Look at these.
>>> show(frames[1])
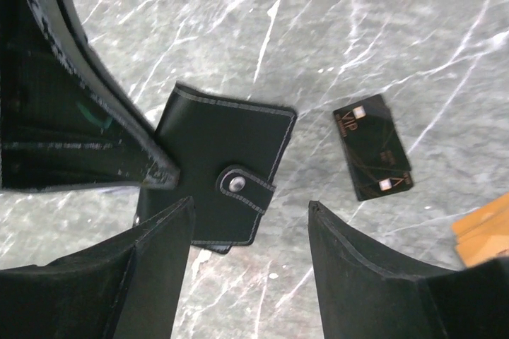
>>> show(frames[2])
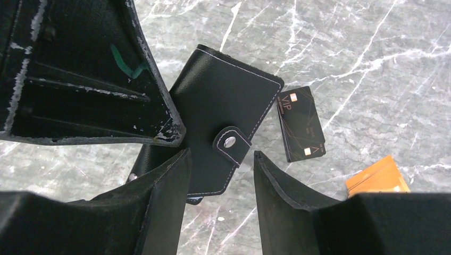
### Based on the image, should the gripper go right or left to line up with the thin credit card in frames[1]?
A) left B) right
B

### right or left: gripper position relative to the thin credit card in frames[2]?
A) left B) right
A

